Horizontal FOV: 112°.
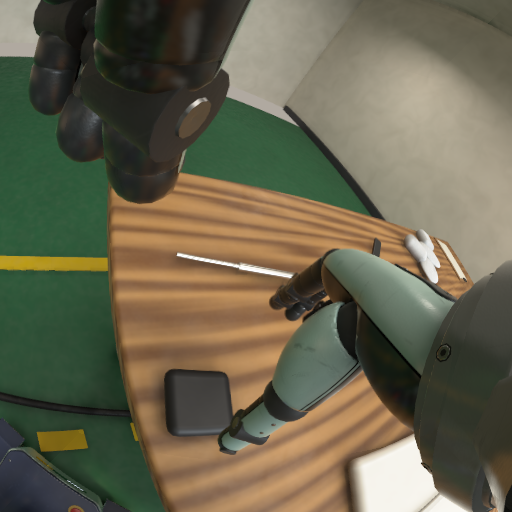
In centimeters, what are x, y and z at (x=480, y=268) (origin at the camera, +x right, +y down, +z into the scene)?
(260.1, 14.5, 224.5)

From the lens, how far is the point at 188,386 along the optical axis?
0.224 meters

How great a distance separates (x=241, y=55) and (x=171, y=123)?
5.178 meters

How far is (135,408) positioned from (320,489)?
0.240 m

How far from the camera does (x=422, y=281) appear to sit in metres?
0.076

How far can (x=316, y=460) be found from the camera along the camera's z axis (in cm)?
24.9

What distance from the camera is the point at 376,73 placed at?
319.8 centimetres

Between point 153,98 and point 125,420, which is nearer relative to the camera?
point 153,98

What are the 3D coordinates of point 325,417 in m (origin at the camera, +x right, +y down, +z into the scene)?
(0.093, 0.217, 0.297)

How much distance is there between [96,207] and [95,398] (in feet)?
3.149

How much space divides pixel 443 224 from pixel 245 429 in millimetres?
3466

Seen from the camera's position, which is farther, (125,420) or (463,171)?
(463,171)

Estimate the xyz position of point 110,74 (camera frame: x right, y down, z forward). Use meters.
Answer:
(-0.014, -0.018, 0.018)

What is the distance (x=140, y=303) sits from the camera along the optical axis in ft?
0.894

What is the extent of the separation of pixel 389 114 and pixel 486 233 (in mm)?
2177

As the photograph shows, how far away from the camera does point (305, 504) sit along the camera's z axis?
203 mm

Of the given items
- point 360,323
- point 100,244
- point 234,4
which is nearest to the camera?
point 234,4

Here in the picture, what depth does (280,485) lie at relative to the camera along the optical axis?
0.211 metres

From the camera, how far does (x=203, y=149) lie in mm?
2140

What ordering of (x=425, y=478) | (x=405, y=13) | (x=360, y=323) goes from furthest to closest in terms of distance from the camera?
(x=405, y=13) > (x=425, y=478) > (x=360, y=323)

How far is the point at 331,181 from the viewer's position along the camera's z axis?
3370 mm

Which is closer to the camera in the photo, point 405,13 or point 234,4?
point 234,4

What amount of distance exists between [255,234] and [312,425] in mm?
317
